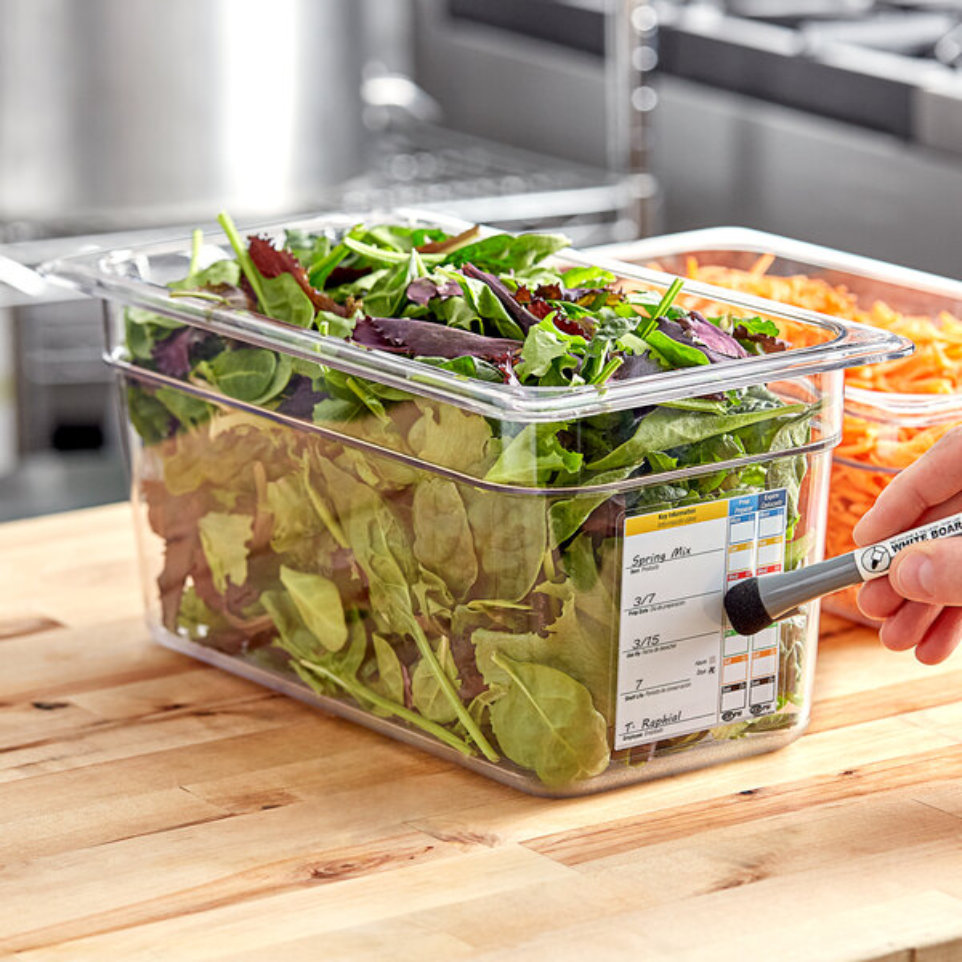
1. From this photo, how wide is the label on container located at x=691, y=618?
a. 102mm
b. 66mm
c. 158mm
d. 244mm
b. 66mm
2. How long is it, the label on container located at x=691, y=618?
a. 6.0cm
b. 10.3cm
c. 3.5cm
b. 10.3cm
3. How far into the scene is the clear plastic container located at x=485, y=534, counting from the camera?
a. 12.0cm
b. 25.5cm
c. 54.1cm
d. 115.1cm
d. 115.1cm
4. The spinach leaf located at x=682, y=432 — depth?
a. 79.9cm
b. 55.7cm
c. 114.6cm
c. 114.6cm
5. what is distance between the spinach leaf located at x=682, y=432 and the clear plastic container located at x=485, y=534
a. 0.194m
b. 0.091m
b. 0.091m
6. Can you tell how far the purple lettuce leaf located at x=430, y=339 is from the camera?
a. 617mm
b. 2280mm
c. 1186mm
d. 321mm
c. 1186mm
